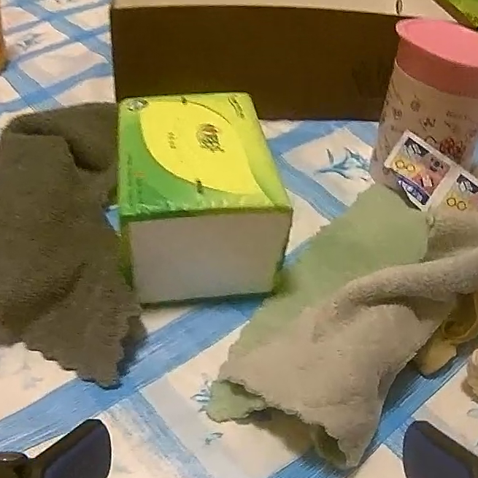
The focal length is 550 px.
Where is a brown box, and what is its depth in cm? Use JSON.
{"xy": [295, 29], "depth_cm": 43.4}
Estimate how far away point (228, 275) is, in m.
0.338
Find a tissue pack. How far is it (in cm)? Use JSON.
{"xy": [206, 214], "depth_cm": 29.9}
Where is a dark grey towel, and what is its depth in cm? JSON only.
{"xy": [27, 220], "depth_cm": 33.6}
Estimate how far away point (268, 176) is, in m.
0.318
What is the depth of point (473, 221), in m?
0.312
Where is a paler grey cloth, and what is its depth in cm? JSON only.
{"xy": [331, 365], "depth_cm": 27.5}
